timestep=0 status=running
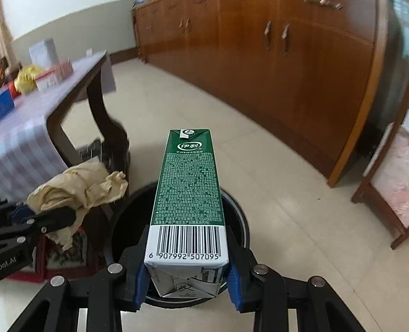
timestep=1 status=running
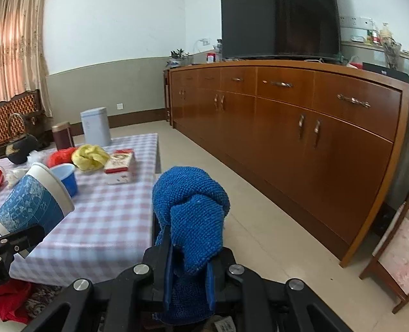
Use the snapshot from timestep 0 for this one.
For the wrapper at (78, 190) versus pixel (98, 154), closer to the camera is the wrapper at (78, 190).
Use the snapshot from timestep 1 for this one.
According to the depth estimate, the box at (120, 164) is 37.0 centimetres from the camera.
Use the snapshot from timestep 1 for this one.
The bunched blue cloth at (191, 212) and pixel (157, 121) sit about 291.6 centimetres from each other.
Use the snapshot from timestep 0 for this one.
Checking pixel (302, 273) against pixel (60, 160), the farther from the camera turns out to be pixel (302, 273).
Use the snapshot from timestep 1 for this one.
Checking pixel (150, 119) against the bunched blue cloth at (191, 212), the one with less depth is the bunched blue cloth at (191, 212).
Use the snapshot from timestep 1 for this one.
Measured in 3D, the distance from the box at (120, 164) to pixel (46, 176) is 22.6 centimetres.
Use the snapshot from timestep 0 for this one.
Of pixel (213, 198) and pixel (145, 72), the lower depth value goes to pixel (213, 198).
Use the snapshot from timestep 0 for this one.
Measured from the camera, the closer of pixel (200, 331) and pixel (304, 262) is pixel (200, 331).
